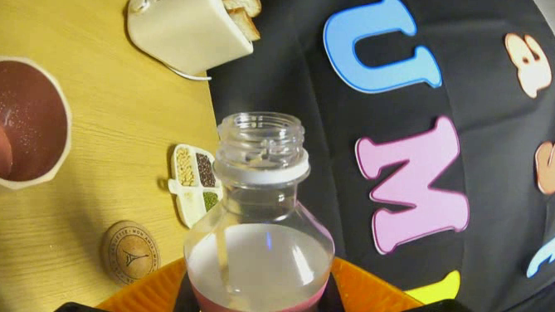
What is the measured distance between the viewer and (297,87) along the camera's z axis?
66.2 centimetres

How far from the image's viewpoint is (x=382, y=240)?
0.640 metres

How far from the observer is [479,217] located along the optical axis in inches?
23.48

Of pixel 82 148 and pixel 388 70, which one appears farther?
pixel 388 70

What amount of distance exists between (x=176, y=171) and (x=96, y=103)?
160 millimetres

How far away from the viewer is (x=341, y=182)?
0.652m

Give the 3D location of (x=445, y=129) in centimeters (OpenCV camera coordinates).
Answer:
(43.8, -7.2, 60.6)

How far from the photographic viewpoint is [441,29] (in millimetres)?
590

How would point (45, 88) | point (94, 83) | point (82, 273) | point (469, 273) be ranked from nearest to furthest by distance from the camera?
point (45, 88), point (82, 273), point (94, 83), point (469, 273)

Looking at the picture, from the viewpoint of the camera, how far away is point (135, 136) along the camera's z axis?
0.327 m

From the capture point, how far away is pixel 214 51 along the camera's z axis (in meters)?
0.427

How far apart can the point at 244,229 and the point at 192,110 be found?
1.588 ft

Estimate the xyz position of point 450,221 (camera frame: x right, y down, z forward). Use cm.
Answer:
(46.9, 20.9, 61.0)

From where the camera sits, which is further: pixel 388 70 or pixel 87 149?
pixel 388 70

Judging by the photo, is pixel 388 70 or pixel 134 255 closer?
pixel 134 255

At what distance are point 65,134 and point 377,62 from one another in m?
0.686

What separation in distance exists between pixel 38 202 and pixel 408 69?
0.769 metres

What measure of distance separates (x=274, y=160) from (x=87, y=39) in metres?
0.343

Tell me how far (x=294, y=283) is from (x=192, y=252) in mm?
43

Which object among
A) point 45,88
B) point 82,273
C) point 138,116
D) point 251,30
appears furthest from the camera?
point 251,30

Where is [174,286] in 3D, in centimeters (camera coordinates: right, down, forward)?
(-4.4, 6.7, 10.2)

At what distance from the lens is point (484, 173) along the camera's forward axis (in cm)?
59.1

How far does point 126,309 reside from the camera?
0.077m
